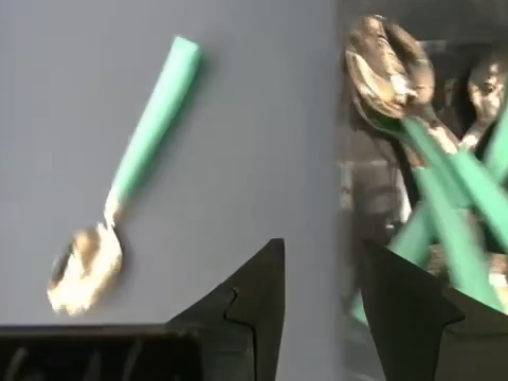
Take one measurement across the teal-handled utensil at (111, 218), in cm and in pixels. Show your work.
Real size: about 19.3 cm
Endpoints: (62, 312), (200, 52)
Size in the image = sqrt((200 - 62)^2 + (312 - 52)^2) = 294 px
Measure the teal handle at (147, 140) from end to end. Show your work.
Real size: about 11.8 cm
Endpoints: (120, 204), (191, 41)
Size in the image = sqrt((191 - 120)^2 + (204 - 41)^2) = 178 px
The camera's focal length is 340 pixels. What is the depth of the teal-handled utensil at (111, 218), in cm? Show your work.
Depth = focal length * real size / size in the image = 340 * 19.3 / 294 = 22.3 cm
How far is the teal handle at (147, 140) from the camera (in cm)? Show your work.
Depth = focal length * real size / size in the image = 340 * 11.8 / 178 = 22.5 cm
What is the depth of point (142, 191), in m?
0.236
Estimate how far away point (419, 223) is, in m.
0.194
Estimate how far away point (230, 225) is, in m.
0.227
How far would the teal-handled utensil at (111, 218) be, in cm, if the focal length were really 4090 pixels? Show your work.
Depth = focal length * real size / size in the image = 4090 * 19.3 / 294 = 268.5 cm
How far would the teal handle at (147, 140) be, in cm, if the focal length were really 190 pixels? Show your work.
Depth = focal length * real size / size in the image = 190 * 11.8 / 178 = 12.6 cm
